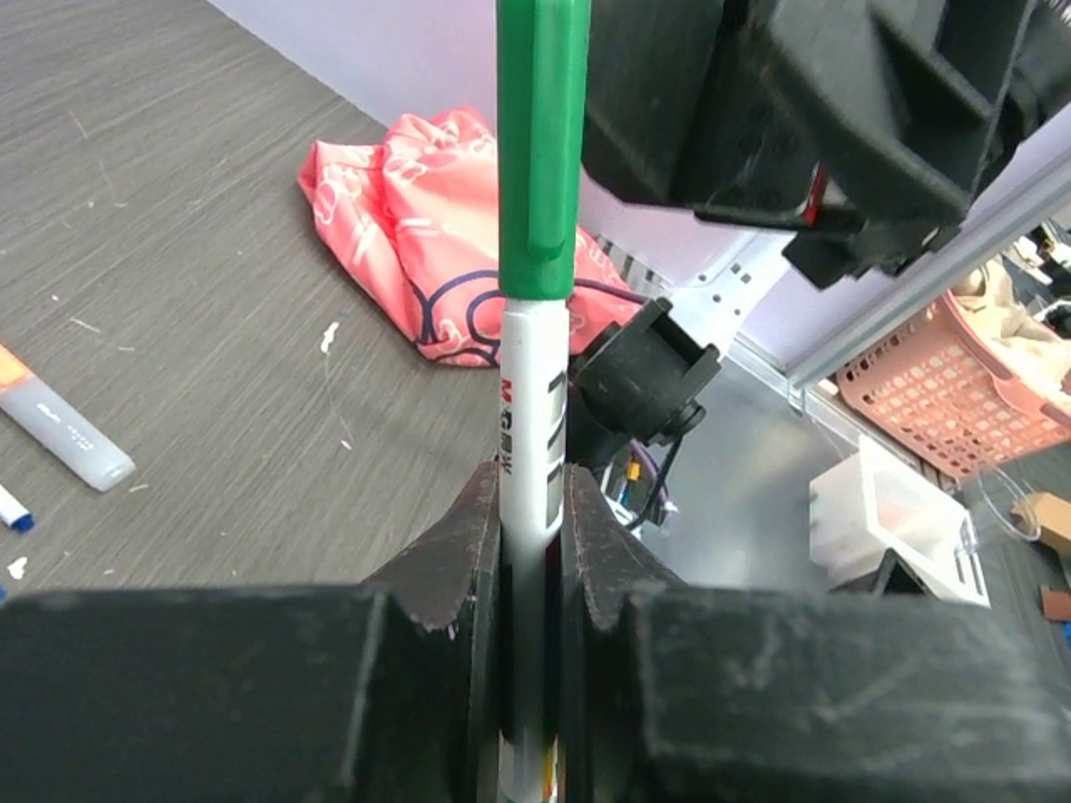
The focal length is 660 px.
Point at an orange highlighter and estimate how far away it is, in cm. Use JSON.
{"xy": [30, 402], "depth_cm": 34.3}
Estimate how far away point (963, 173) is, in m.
0.139
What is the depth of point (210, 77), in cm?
57.5
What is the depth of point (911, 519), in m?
0.674
